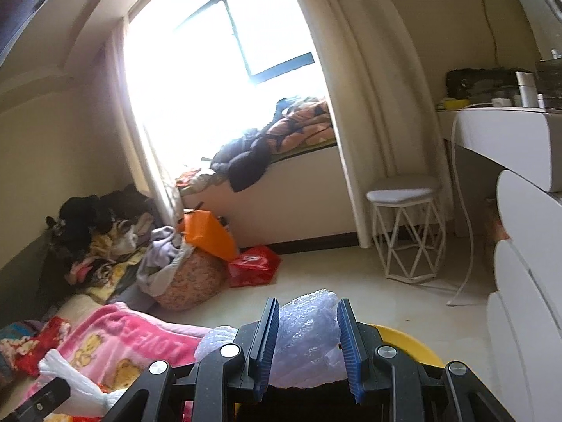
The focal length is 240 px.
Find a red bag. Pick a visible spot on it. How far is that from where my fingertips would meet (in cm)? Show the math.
Where the fingertips would meet: pixel (310, 312), depth: about 12.9 cm
Red bag: pixel (256, 266), depth: about 150.2 cm
Ahead = object depth - fingertip depth = 150.2 - 12.9 = 137.3 cm
Right of the fingertips: about -33.1 cm
Down from the fingertips: about 9.0 cm
Distance = sqrt(ahead^2 + right^2 + down^2) = sqrt(137.3^2 + (-33.1)^2 + 9.0^2) = 141.5 cm
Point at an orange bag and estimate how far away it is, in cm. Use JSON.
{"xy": [204, 232], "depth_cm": 145.6}
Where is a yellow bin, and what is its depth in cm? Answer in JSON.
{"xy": [421, 352], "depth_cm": 22.8}
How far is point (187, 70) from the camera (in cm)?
180.6
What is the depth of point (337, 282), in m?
1.27
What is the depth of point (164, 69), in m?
1.68
